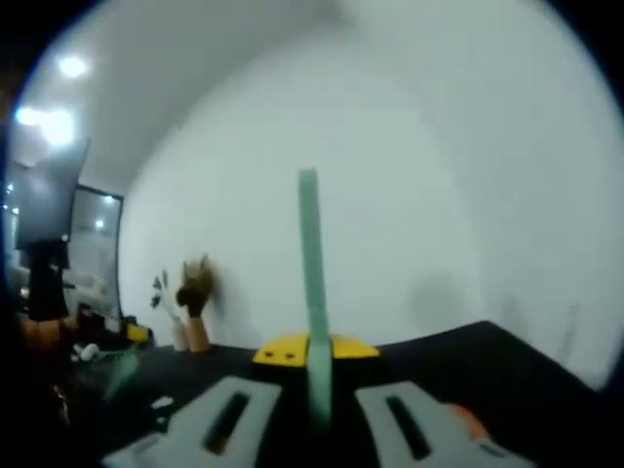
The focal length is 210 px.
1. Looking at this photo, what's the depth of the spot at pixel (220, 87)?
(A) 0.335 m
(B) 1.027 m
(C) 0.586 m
(B) 1.027 m
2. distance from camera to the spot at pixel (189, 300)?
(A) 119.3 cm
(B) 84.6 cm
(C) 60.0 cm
(C) 60.0 cm
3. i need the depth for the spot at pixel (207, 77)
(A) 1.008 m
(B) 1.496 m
(A) 1.008 m
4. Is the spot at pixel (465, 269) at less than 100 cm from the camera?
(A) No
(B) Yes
(B) Yes
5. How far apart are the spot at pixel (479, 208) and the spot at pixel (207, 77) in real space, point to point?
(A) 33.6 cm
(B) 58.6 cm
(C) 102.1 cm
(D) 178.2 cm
(D) 178.2 cm
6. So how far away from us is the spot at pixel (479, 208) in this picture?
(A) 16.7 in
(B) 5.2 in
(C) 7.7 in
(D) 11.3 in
(A) 16.7 in
